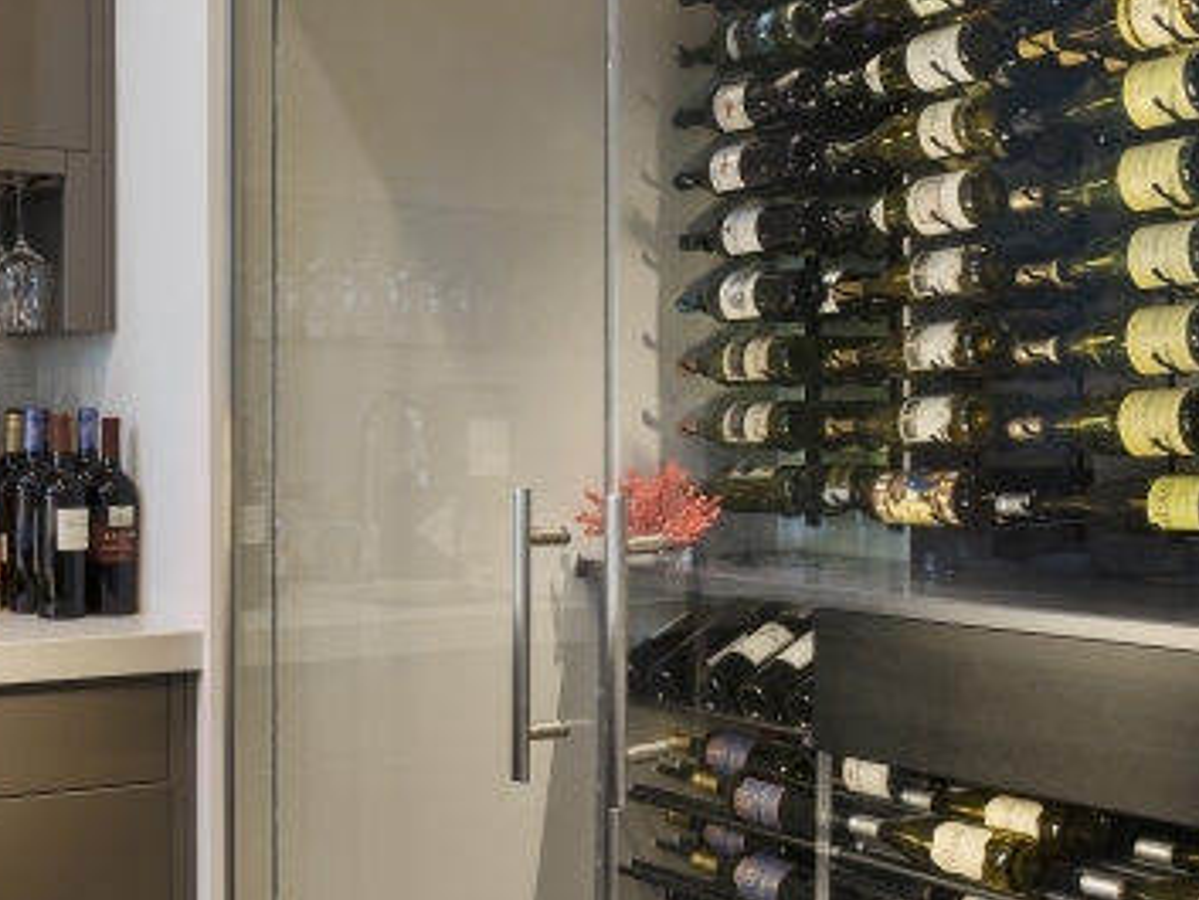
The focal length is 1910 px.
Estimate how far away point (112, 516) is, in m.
3.09
